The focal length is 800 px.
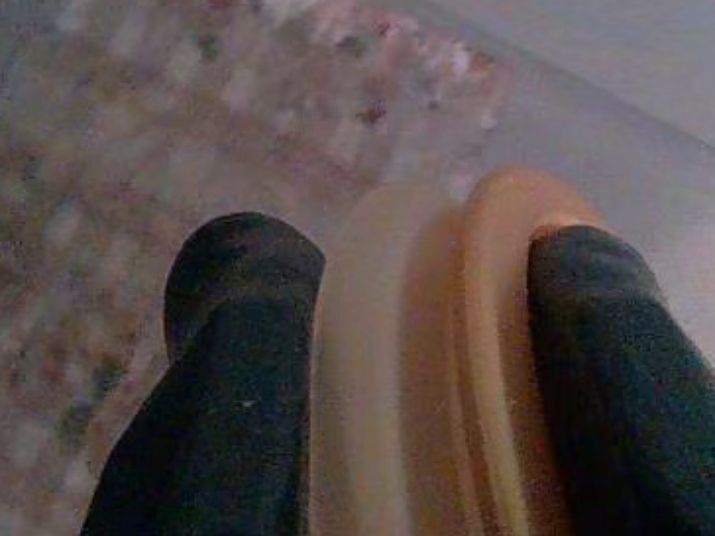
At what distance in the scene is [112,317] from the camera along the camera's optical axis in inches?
25.82

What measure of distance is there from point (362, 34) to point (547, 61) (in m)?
0.153

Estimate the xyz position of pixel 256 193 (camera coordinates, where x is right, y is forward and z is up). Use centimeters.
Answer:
(-8.2, 64.9, 6.1)

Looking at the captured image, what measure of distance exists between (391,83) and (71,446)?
0.396 metres

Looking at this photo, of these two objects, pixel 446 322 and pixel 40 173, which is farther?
pixel 40 173

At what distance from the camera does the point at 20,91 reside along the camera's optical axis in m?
0.648

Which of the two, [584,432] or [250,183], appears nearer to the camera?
[584,432]

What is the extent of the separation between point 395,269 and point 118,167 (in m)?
0.608

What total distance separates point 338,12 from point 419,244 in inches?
23.28

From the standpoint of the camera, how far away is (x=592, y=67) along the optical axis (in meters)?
0.608

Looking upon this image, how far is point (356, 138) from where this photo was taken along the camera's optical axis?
647mm

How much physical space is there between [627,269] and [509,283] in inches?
0.45

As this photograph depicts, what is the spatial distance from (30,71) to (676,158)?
0.537 m

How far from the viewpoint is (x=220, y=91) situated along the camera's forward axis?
644mm

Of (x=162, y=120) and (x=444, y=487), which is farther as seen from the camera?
(x=162, y=120)

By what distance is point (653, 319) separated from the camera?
67 mm

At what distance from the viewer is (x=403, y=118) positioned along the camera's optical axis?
2.121 ft

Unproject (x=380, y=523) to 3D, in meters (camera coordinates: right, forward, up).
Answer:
(0.002, 0.063, -0.020)

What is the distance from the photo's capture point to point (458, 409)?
2.70 inches

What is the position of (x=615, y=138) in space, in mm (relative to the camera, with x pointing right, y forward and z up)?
(213, 650, 107)

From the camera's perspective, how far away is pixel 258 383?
62mm
